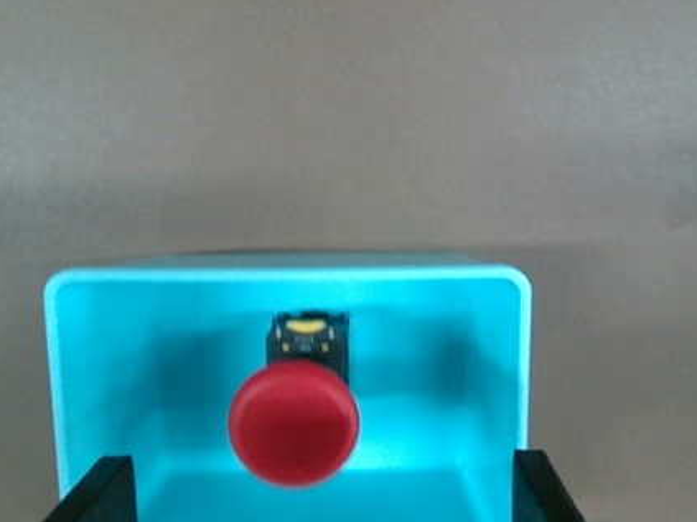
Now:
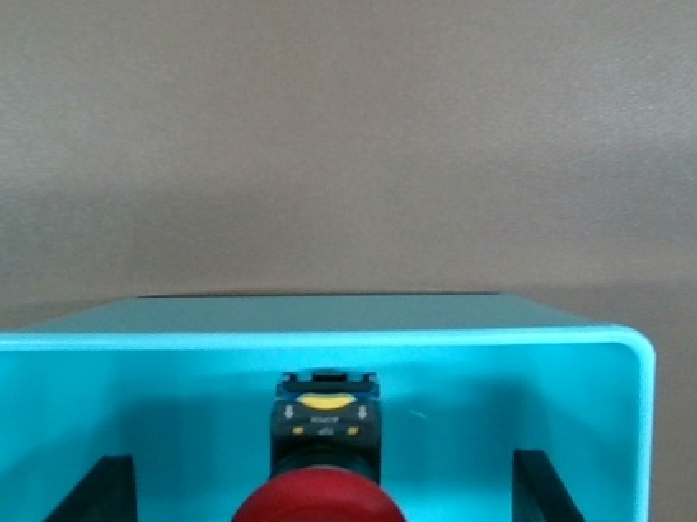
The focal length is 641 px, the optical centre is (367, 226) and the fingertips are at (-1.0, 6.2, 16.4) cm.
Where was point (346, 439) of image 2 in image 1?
[320, 355]
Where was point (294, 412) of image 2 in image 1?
[282, 333]
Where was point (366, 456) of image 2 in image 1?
[336, 369]
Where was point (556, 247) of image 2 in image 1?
[486, 215]
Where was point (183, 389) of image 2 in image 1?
[206, 324]
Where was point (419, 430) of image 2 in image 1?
[380, 358]
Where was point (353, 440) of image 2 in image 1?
[325, 356]
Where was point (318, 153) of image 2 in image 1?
[299, 144]
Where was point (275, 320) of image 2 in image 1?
[265, 265]
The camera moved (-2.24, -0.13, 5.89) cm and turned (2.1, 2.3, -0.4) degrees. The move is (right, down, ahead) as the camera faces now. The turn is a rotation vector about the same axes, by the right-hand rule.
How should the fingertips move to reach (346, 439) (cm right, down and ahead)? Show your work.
Match in image 1: (320, 355)
Lens distortion: small
With the camera's turn undone = (320, 355) rotated by (-2.1, -2.3, 0.4) degrees = (293, 380)
Shift in y = 380 - 439 = -59 px
Pixels from centre = 380 - 226 = 154 px
Depth = (focal length * move down - pixels from centre * move ahead) / shift = (641 * (-0.13) - 154 * 5.89) / (-59) = (-83.33 - 907.06) / (-59) = -990.39 / (-59) = 16.8 cm
Right of the camera = (x - centre x) * depth / focal length = (346 - 367) * 16.8 / 641 = -0.6 cm
Down from the camera = (y - centre y) * depth / focal length = (439 - 226) * 16.8 / 641 = 5.6 cm
Offset = (right, down, depth) - fingertips = (-0.6, 5.6, 16.8) - (-1.0, 6.2, 16.4) = (0.4, -0.6, 0.4) cm
Is that point where the fingertips would close? yes
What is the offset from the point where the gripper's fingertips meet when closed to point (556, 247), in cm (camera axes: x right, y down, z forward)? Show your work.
Match in image 1: (486, 215)
Lens distortion: small
With the camera's turn undone = (486, 215) rotated by (-2.1, -2.3, 0.4) degrees = (460, 239)
Shift in x = 460 - 556 = -96 px
Pixels from centre = 460 - 367 = 93 px
Depth = (focal length * move right - pixels from centre * move ahead) / shift = (641 * (-2.24) - 93 * 5.89) / (-96) = (-1435.84 - 547.77) / (-96) = -1983.61 / (-96) = 20.7 cm
Right of the camera = (x - centre x) * depth / focal length = (556 - 367) * 20.7 / 641 = 6.1 cm
Down from the camera = (y - centre y) * depth / focal length = (247 - 226) * 20.7 / 641 = 0.7 cm
Offset = (right, down, depth) - fingertips = (6.1, 0.7, 20.7) - (-1.0, 6.2, 16.4) = (7.1, -5.5, 4.3) cm
Is that point where the fingertips would close? no
